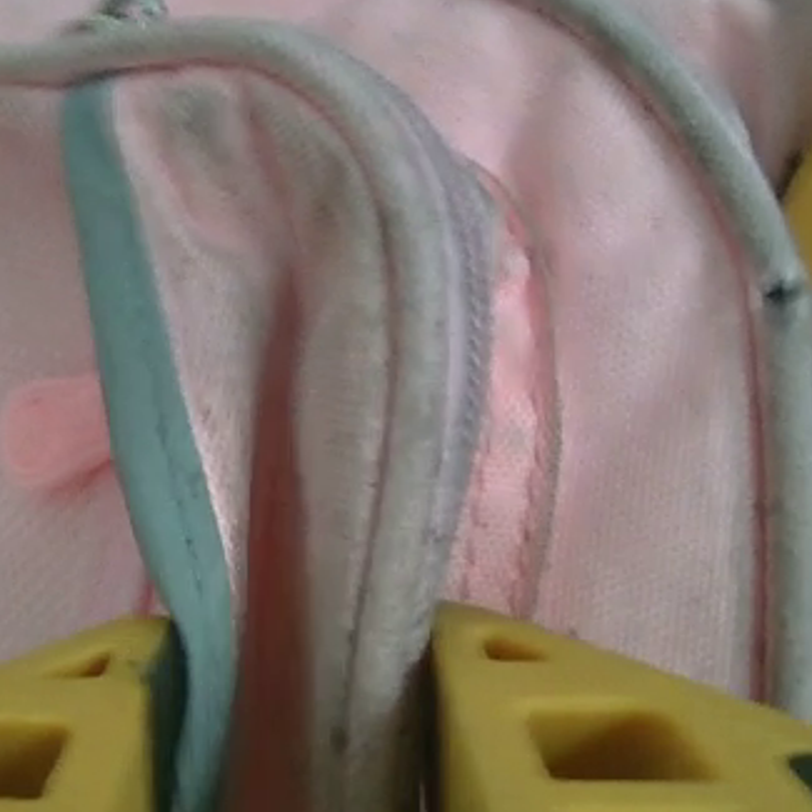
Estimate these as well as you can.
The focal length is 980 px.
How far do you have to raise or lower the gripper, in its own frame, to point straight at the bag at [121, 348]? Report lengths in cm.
2.7 centimeters up
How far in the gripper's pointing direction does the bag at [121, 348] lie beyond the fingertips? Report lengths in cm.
1.1 centimeters
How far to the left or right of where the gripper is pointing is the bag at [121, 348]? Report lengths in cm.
1.6 centimeters left
